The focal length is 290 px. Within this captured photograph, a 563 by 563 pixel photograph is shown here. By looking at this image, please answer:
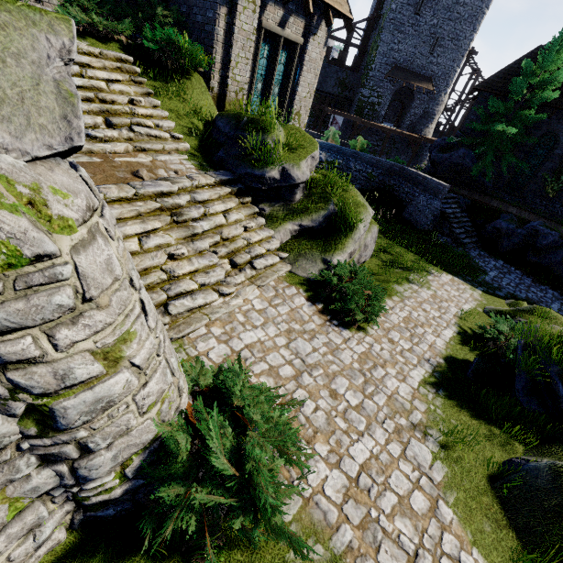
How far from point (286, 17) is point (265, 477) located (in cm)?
1462

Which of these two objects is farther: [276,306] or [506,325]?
[506,325]

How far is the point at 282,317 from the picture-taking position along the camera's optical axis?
22.1 ft

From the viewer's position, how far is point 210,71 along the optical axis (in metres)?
10.4

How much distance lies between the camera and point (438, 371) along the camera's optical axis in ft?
23.1

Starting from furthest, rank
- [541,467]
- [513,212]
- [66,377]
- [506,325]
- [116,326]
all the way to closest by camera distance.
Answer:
[513,212] > [506,325] > [541,467] > [116,326] > [66,377]

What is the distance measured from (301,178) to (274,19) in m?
7.35

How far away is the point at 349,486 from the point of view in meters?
4.16

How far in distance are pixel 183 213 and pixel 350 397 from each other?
5.18 m

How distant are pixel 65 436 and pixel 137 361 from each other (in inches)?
29.2

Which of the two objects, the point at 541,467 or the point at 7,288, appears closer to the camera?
the point at 7,288

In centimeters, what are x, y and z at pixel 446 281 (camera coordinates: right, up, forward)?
(692, 1, 1239)

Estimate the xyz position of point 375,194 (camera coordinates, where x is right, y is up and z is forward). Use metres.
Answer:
(6.02, 5.54, 18.93)

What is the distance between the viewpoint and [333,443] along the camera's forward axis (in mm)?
4644

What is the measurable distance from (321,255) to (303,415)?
15.2ft

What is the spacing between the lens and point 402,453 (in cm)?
487

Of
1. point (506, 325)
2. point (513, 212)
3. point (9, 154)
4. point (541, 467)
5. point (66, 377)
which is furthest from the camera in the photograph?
point (513, 212)

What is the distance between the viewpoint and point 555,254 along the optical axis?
1580 cm

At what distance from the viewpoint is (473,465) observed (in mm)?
5082

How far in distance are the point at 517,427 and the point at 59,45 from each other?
826 centimetres

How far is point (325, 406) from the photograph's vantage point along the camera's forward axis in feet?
17.0

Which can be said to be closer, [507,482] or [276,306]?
[507,482]

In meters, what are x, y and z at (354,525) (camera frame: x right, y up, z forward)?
(0.94, -3.17, 3.77)
